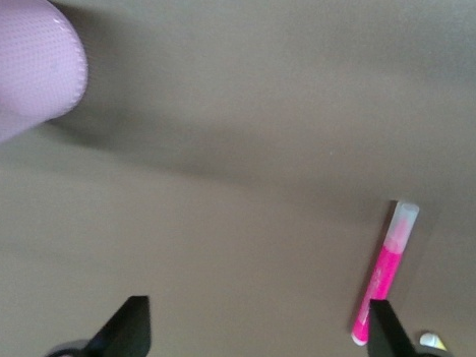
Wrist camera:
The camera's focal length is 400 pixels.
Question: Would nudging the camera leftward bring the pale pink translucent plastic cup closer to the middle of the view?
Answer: Yes

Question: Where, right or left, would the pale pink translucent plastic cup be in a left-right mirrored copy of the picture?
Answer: Right

